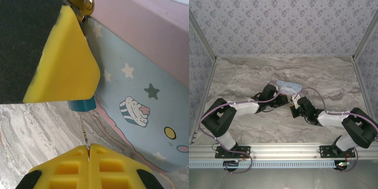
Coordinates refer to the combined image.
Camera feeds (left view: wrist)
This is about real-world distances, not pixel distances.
<question>From pixel (x=21, y=128), how far is pixel (x=12, y=131)?</question>
<answer>0.9 cm</answer>
<question>Can you measure pixel (x=95, y=37) to pixel (x=118, y=114)?
a. 2.3 cm b. 4.9 cm</question>
<answer>b</answer>
<question>Work out how far pixel (x=21, y=128) is from the camera's viewpoint.
a. 6.7 cm b. 14.7 cm c. 1.4 cm d. 3.1 cm</question>
<answer>b</answer>
<question>Distance between pixel (x=41, y=93) and pixel (x=20, y=160) please
a. 55.4 cm b. 11.8 cm c. 25.6 cm</question>
<answer>b</answer>
